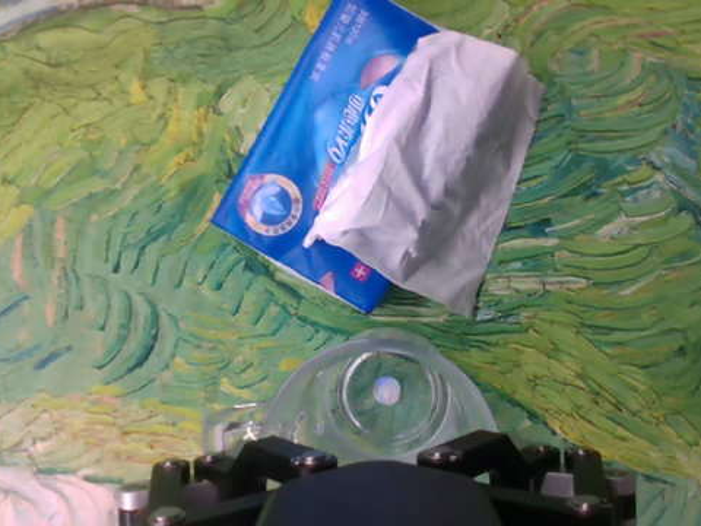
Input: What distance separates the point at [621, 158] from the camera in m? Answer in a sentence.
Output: The depth is 0.364m.
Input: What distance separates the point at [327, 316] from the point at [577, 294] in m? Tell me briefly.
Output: approx 0.142m
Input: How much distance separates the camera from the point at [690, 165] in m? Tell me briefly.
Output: Roughly 0.362m from the viewpoint.
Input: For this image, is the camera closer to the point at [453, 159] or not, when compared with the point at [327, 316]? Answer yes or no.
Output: Yes
